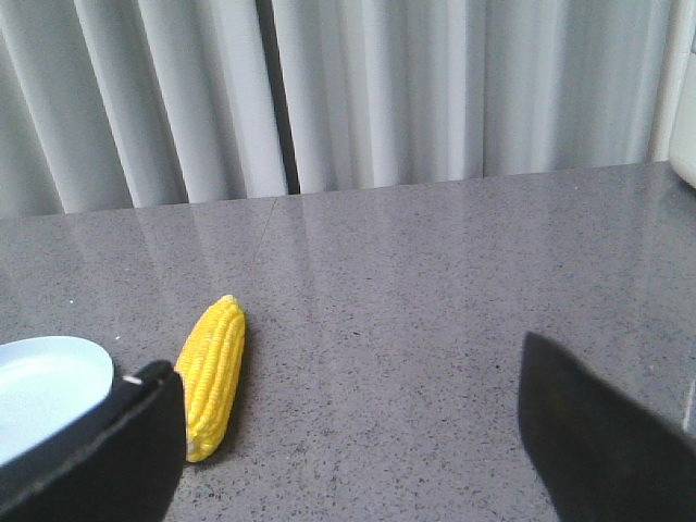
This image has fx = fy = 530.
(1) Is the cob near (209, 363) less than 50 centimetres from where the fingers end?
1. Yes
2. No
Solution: 1
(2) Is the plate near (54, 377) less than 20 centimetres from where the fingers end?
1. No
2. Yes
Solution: 1
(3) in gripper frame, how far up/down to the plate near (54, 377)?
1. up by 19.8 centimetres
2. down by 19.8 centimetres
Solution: 2
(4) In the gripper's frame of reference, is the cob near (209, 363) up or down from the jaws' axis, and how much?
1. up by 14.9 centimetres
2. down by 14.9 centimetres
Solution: 2
